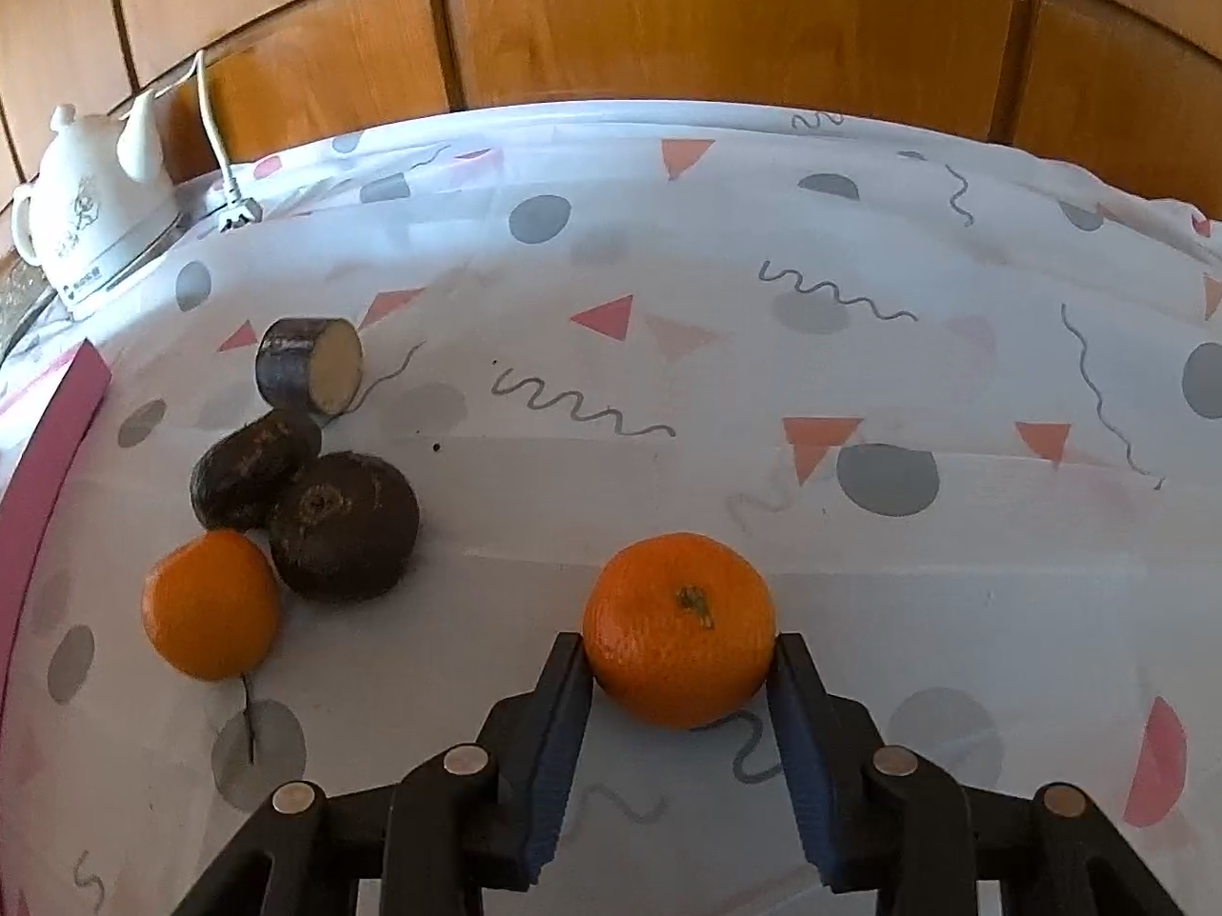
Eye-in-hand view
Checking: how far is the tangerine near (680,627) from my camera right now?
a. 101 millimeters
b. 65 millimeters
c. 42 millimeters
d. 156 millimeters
a. 101 millimeters
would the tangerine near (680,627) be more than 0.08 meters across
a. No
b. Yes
a. No
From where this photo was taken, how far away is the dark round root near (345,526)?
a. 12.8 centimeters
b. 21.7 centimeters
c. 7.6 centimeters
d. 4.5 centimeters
a. 12.8 centimeters
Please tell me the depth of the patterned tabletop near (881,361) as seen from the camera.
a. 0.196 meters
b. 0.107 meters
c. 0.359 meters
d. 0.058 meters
a. 0.196 meters
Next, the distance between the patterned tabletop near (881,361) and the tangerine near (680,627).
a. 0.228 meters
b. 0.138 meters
b. 0.138 meters
